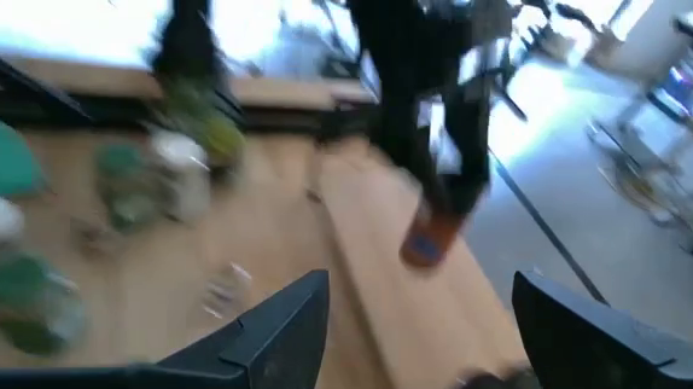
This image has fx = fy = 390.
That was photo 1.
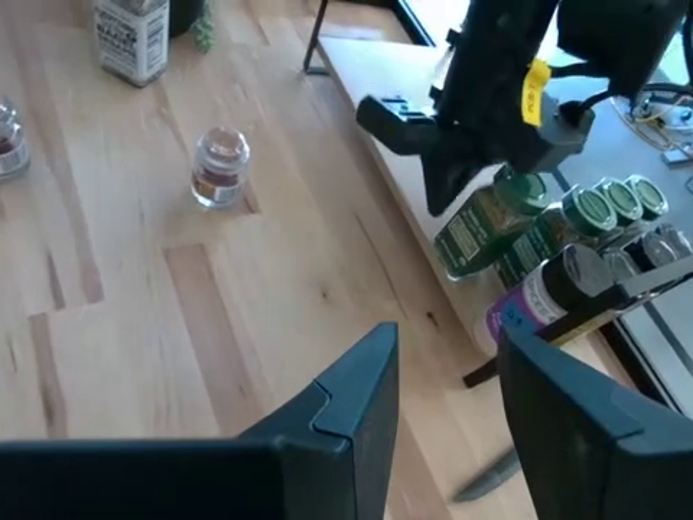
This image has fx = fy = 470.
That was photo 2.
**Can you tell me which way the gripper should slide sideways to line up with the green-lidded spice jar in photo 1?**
left

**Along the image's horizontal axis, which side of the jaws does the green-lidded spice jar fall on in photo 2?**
right

